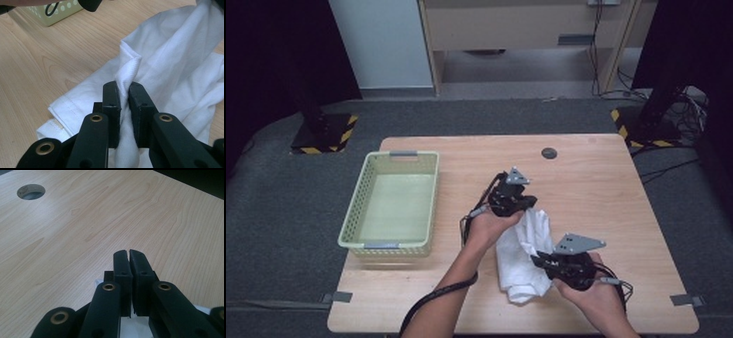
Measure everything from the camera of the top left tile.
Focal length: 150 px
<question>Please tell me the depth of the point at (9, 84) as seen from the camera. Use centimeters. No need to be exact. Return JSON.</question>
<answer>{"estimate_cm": 22}</answer>
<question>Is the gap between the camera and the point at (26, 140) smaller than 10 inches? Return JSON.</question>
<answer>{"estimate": true}</answer>
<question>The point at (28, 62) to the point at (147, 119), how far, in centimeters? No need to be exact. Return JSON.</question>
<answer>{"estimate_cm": 23}</answer>
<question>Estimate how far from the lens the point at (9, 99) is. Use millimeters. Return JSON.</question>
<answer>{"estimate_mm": 204}</answer>
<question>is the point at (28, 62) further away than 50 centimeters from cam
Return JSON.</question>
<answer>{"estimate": false}</answer>
